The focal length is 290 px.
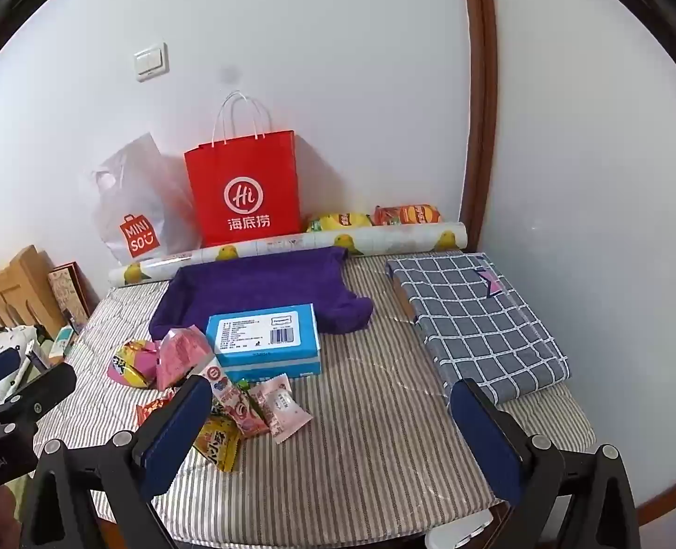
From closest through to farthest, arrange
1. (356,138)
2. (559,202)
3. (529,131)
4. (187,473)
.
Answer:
(187,473)
(559,202)
(529,131)
(356,138)

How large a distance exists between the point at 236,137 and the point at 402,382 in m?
0.620

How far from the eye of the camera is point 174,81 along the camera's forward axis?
18.97 inches

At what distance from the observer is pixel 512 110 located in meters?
0.503

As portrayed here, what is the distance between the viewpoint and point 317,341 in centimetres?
35.5

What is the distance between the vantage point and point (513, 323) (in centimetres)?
41.6

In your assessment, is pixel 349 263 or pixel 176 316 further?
pixel 349 263

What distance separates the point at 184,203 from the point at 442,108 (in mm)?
677

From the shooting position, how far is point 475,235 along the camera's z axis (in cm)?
77.5

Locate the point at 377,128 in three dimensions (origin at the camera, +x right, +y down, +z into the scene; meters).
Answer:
(0.097, -0.358, 0.635)

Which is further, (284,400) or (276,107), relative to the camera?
(276,107)

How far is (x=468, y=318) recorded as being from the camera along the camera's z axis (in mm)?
426

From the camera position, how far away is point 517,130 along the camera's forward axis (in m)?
0.511

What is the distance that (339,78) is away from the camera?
55.3 cm

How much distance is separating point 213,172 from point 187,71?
28.4 centimetres

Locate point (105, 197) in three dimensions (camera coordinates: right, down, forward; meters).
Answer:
(-0.506, -0.183, 0.461)

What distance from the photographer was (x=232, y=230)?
24.15 inches

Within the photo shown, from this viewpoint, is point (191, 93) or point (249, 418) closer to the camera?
point (249, 418)

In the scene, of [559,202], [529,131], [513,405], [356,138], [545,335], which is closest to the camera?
[513,405]

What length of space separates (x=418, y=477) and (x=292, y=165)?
22.47 inches

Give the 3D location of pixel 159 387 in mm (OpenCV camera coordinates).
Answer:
(-230, 140, 296)

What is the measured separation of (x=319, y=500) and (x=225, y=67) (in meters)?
0.792

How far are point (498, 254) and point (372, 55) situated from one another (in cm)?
59.4
